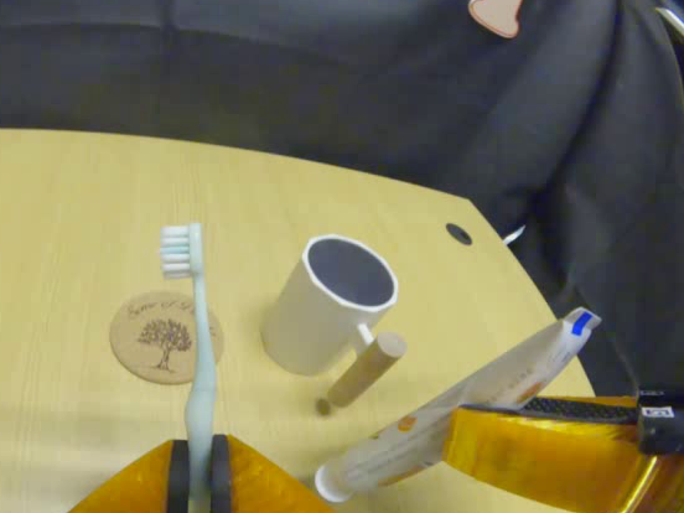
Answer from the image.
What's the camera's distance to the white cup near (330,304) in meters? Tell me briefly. Roughly 0.287 m from the viewpoint.
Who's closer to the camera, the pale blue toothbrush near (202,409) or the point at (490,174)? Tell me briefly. Looks like the pale blue toothbrush near (202,409).
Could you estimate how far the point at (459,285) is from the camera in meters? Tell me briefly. The depth is 0.603 m.
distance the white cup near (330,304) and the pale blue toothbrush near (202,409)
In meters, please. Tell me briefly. Around 0.169 m.
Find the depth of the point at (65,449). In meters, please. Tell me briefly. About 0.191 m.
